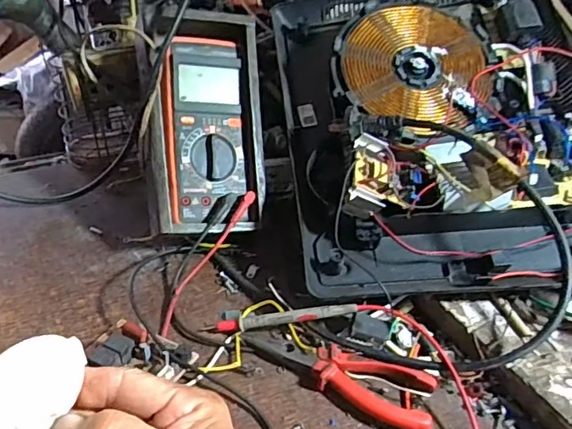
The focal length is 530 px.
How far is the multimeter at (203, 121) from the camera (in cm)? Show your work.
Edges: (186, 37), (201, 227)
Physical size ~ 18.2 cm
Size in the image = sqrt((201 - 186)**2 + (227 - 37)**2) = 191 px
Distance = focal length * physical size / size in the image = 530 * 18.2 / 191 = 50.5 cm
